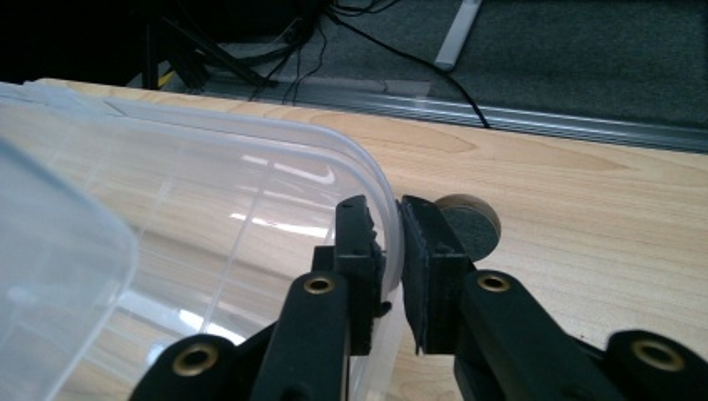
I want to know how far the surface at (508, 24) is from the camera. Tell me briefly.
1298 millimetres from the camera.
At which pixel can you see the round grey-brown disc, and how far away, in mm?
(473, 221), 242 millimetres
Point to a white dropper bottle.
I don't see a white dropper bottle.
